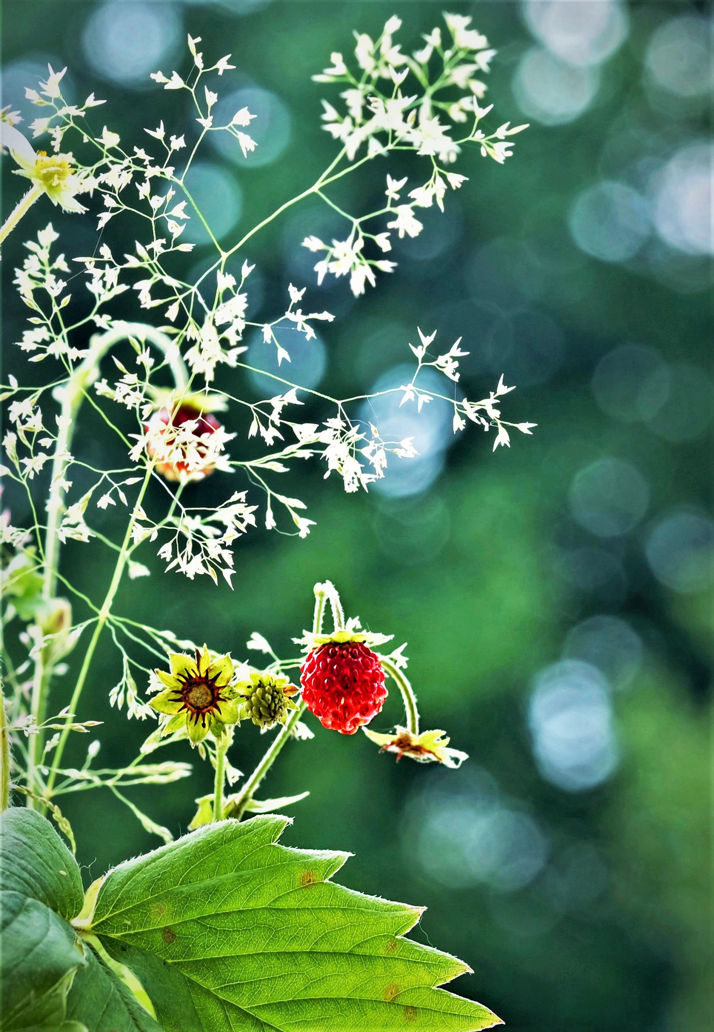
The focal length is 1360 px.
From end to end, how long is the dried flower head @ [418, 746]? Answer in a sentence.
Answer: I'd put the dried flower head @ [418, 746] at 1.6 cm.
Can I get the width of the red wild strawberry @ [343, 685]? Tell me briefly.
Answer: About 1.1 cm.
